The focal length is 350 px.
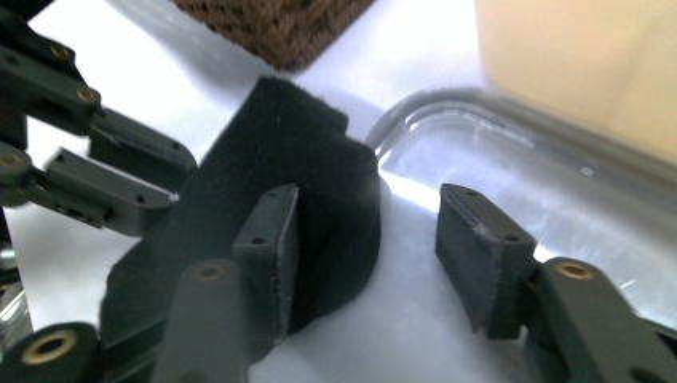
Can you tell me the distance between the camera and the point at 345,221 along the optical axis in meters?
0.098

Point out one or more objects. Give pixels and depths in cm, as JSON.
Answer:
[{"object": "tray", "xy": [558, 174], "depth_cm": 11.1}, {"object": "cloth", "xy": [272, 150], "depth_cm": 10.3}]

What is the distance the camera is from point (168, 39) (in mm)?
248

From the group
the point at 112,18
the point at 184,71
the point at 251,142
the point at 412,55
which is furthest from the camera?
the point at 112,18

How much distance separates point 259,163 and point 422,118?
6.9cm

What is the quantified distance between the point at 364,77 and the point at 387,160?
0.049 metres

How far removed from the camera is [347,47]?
0.576 ft

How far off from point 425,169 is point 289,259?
0.230 ft

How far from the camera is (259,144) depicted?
10.5 centimetres

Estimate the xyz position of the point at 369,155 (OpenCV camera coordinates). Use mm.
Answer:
(10, -11, 104)

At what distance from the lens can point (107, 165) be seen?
0.139 metres

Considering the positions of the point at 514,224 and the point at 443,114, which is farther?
the point at 443,114

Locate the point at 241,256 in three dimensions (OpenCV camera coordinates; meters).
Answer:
(-0.018, 0.012, 0.066)

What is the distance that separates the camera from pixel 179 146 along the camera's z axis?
0.453 feet

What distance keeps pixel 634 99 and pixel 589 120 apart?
18 mm

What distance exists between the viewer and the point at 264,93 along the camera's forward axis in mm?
111

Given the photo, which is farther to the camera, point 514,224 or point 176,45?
point 176,45

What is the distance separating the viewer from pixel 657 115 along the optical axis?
0.091 m
